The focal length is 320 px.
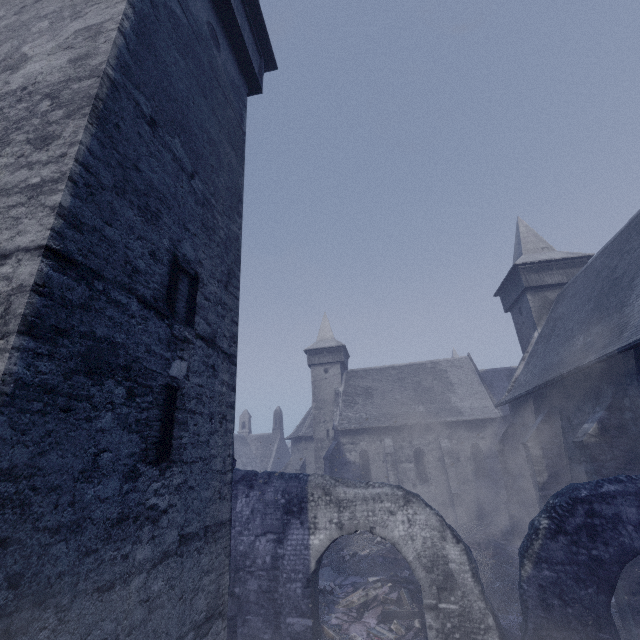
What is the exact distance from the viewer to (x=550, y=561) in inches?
257

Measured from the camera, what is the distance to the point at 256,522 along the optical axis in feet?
31.4

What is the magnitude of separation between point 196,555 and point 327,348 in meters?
29.4

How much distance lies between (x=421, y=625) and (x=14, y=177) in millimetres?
13380

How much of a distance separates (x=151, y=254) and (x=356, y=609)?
13.1 meters

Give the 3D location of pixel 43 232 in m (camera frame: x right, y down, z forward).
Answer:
(-2.24, -0.71, 2.59)

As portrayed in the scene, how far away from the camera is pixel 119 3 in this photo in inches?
155

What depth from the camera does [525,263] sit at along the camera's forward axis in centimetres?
1994

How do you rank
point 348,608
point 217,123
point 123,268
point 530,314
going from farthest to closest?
point 530,314, point 348,608, point 217,123, point 123,268

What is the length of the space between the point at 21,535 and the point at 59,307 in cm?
159

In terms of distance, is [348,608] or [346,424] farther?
[346,424]

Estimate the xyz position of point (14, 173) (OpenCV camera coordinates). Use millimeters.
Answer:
(-2877, -1380, 3014)

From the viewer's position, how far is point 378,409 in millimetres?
28281

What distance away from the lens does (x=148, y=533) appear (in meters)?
3.14

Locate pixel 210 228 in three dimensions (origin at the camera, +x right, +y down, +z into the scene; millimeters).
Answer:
(-1792, -1498, 5238)

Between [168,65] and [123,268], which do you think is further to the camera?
[168,65]

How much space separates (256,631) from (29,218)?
1101 centimetres

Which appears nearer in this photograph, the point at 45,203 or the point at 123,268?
the point at 45,203

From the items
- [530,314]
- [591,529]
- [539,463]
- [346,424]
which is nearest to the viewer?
[591,529]

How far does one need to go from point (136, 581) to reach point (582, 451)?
1196 cm

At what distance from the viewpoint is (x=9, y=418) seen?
6.98ft

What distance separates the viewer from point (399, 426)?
2664 cm

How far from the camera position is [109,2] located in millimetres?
4016
